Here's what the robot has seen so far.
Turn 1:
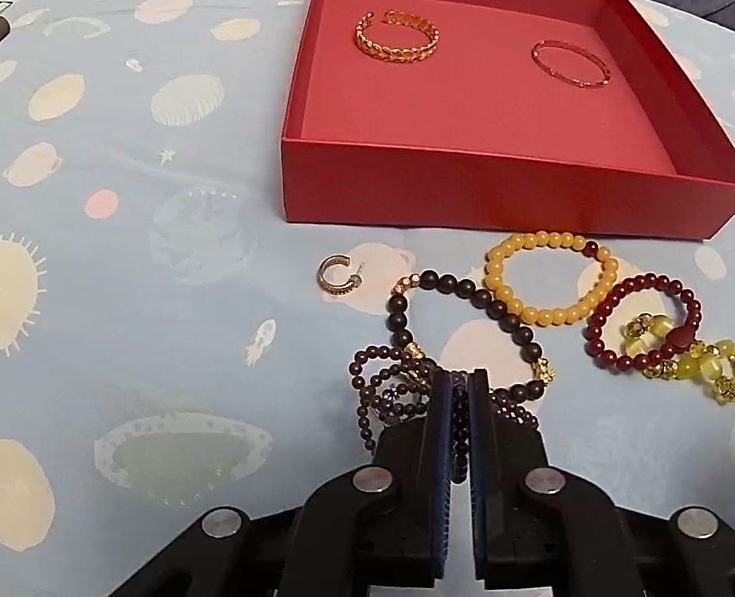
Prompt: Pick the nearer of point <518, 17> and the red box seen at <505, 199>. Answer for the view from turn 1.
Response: the red box seen at <505, 199>

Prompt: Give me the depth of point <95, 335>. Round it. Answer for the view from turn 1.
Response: 19 cm

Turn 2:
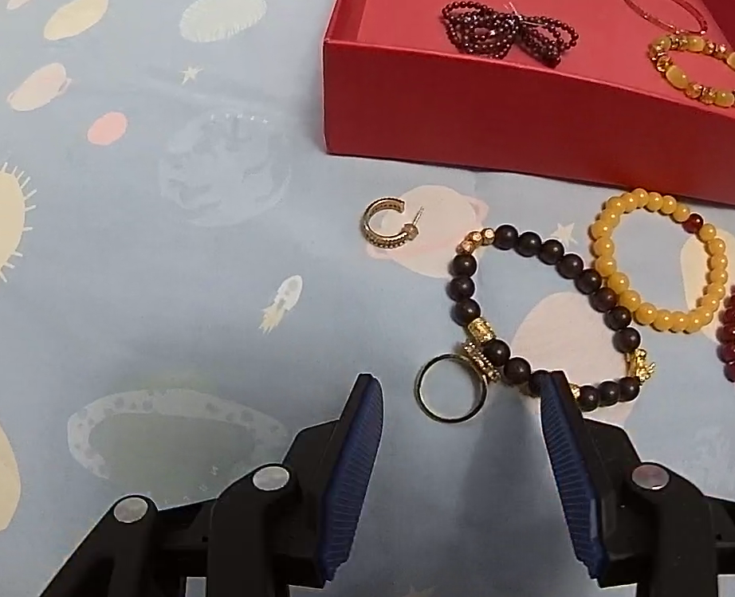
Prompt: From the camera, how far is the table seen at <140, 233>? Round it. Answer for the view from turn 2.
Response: 16 cm

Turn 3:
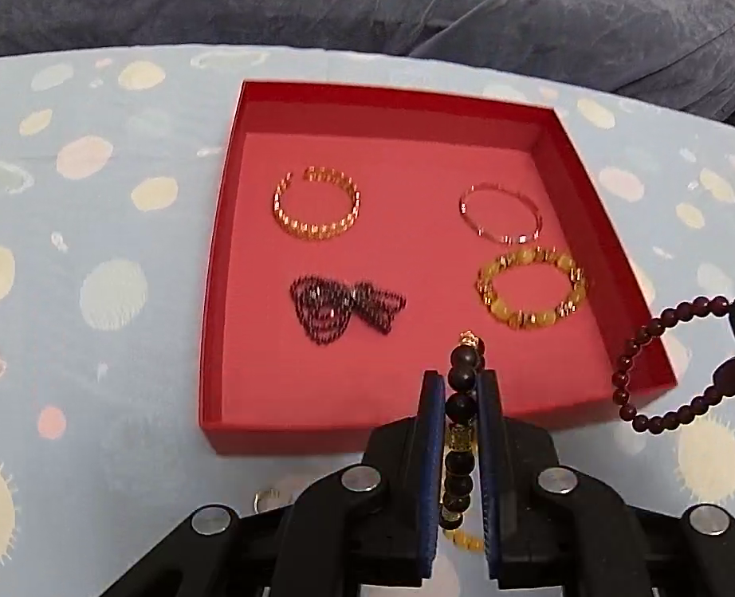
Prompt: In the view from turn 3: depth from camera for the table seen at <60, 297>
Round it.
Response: 26 cm

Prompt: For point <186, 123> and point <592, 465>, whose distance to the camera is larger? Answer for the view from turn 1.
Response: point <186, 123>

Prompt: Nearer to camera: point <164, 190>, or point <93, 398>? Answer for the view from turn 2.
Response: point <93, 398>

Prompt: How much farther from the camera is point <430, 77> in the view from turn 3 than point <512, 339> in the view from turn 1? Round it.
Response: 23 cm

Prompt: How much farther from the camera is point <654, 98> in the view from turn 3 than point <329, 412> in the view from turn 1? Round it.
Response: 73 cm

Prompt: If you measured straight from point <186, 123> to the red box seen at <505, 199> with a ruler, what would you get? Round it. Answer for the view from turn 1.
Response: 18 cm

